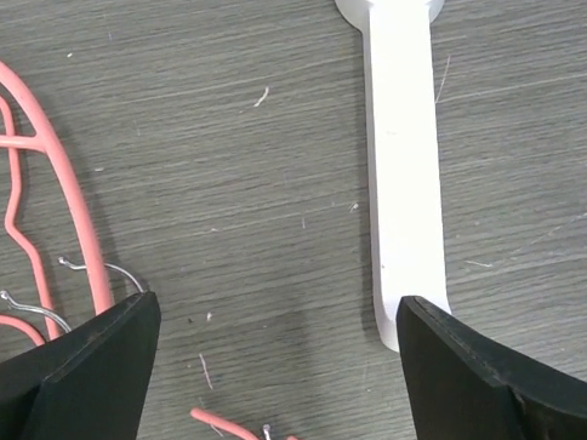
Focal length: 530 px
Query: Give the depth of the surface at (518, 413) relative to the camera. Report lengths in cm.
Result: ~7.4 centimetres
Query: Camera-wise, the surface at (134, 209) or the surface at (40, 399), which is closer?
Result: The surface at (40, 399)
Query: Estimate the camera's range to the surface at (182, 415). Report lengths in cm.
Result: ~23.3 centimetres
Query: Distance of the surface at (494, 213) from the lens? Report lengths in cm.
Result: ~25.7 centimetres
Query: depth from camera for the surface at (355, 323)
Report lengths in cm.
Result: ~24.4 centimetres
Query: Range to the surface at (531, 344)? Report lengths in cm.
Result: ~24.3 centimetres
